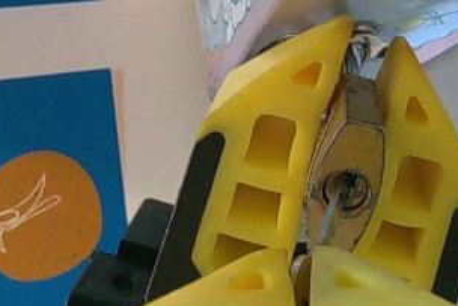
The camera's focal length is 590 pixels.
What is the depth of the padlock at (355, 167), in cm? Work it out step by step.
Actual span ≈ 1.3 cm
Endpoints: (312, 159), (383, 172)
Span in the image = √((383 - 312)² + (172 - 159)²) = 72 px
Distance = focal length · actual span / span in the image = 590 · 1.3 / 72 = 10.7 cm
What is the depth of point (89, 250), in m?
0.753
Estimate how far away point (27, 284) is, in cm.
72.5
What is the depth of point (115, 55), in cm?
85.1
